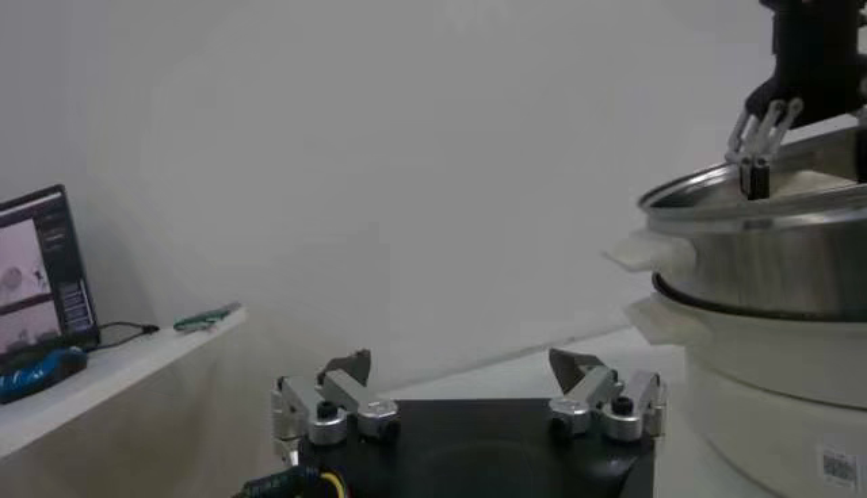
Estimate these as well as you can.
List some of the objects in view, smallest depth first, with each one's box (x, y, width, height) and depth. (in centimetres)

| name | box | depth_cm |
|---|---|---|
| white electric steamer pot | [607, 129, 260, 368] | 26.6 |
| black laptop | [0, 185, 99, 184] | 66.6 |

